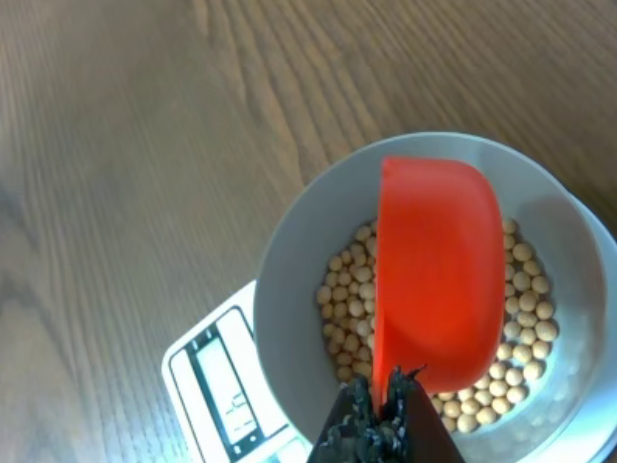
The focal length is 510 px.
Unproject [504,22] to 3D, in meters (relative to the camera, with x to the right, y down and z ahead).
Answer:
(0.111, -0.118, 0.276)

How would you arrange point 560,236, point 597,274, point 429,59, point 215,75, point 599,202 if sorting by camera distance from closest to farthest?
point 597,274 → point 560,236 → point 599,202 → point 429,59 → point 215,75

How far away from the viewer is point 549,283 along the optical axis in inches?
7.00

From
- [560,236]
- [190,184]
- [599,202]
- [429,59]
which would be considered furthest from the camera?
[190,184]

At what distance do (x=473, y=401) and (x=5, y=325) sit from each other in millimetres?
324

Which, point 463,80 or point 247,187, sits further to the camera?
point 247,187

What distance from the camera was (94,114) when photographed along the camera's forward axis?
39.8 centimetres

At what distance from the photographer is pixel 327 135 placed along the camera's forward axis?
0.992 feet

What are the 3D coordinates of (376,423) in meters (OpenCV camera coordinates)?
(0.011, 0.032, 0.081)

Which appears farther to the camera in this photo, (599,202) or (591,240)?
(599,202)

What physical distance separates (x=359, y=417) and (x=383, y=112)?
232 mm

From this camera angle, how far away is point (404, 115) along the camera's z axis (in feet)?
0.932

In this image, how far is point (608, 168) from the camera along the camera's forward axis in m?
0.227

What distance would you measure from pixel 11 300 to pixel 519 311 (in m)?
0.340

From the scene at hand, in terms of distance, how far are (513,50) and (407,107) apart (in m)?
0.065

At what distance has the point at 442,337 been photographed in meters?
0.110

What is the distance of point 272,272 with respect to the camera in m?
0.195

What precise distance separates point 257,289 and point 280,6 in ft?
0.786

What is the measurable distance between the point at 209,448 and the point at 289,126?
187 millimetres

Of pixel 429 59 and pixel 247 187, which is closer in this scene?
pixel 429 59

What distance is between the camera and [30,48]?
461 millimetres

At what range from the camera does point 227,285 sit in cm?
29.9

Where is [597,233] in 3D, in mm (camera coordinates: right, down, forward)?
(113, 1, 185)
